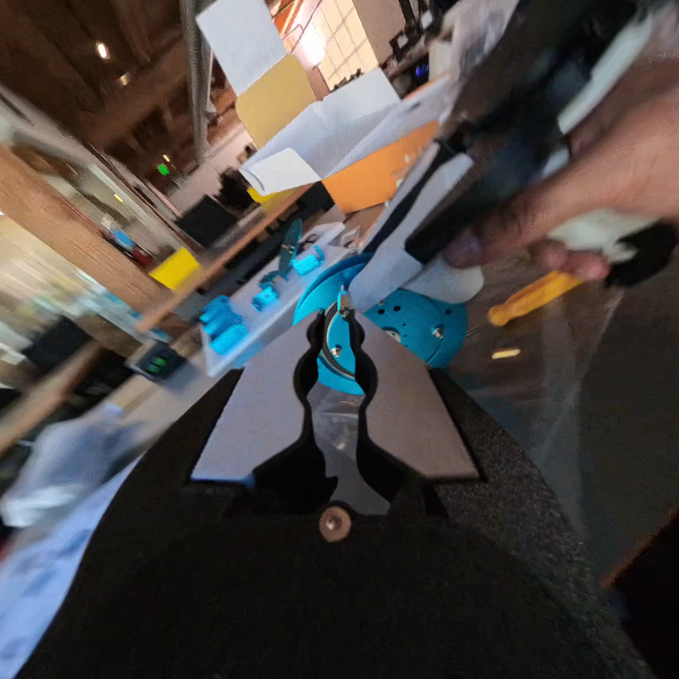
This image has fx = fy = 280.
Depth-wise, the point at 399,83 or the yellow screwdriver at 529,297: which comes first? When the point at 399,83 and the yellow screwdriver at 529,297 are compared by distance to the camera, the closer is the yellow screwdriver at 529,297.
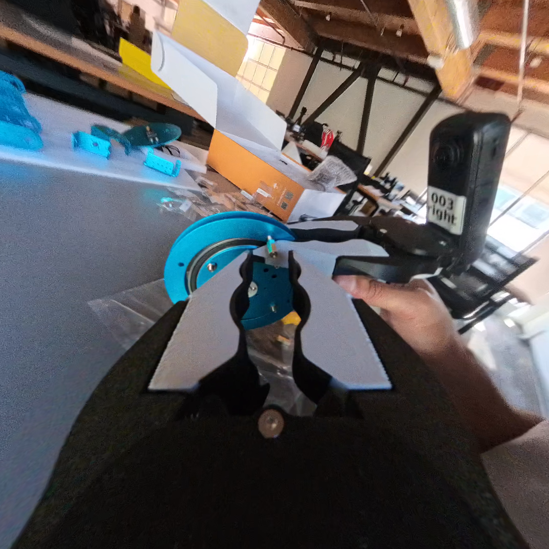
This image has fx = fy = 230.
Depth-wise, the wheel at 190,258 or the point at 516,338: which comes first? When the wheel at 190,258 and the point at 516,338 are compared by distance to the camera, the closer is the wheel at 190,258.
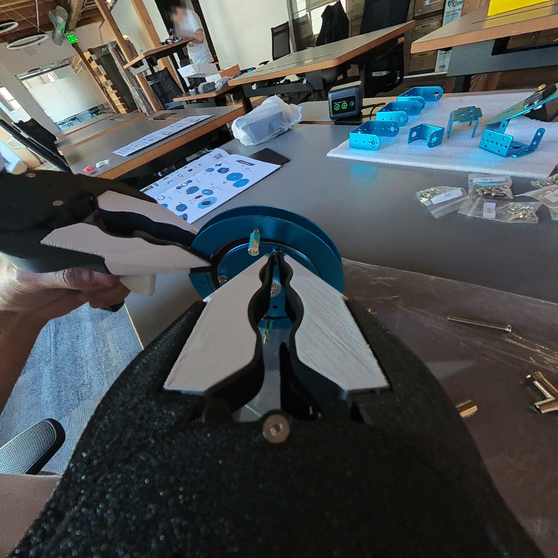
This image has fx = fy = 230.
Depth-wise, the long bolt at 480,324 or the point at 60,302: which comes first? When the long bolt at 480,324 and the point at 60,302 are compared by distance to the camera, the closer is the long bolt at 480,324.
